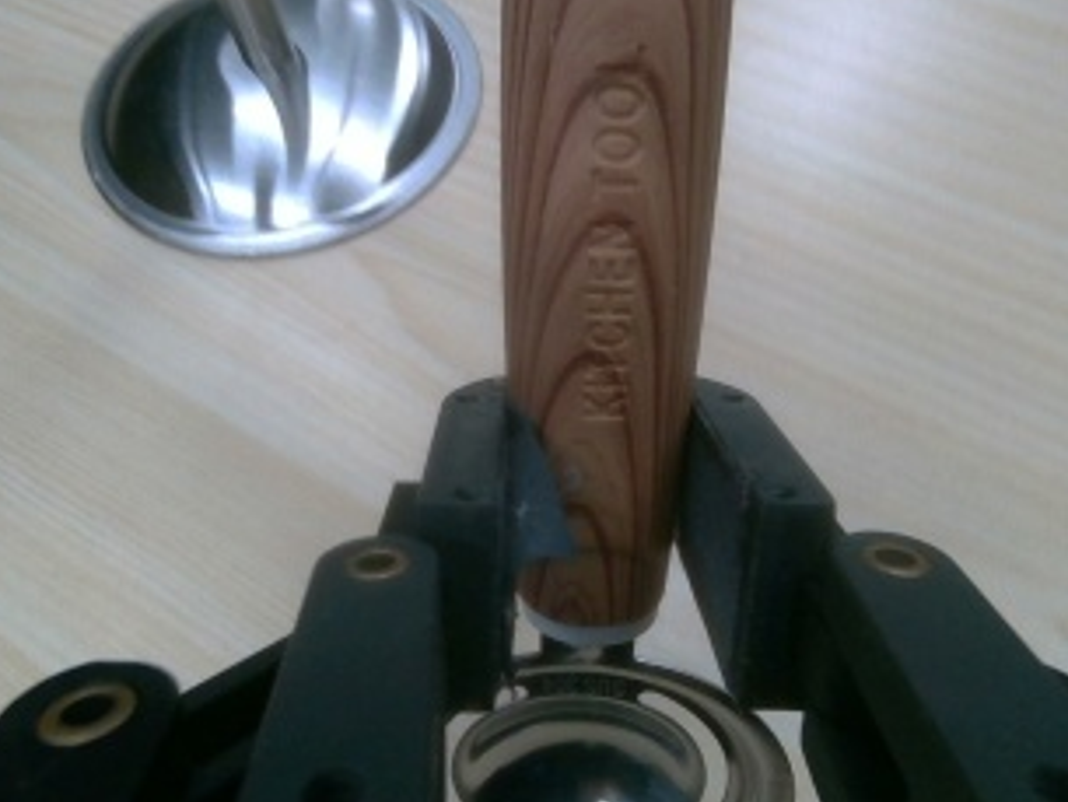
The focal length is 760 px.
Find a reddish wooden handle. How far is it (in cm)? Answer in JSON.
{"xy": [614, 29], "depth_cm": 7.6}
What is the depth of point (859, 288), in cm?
24.0
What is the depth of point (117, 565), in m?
0.216
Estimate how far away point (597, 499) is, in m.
0.094
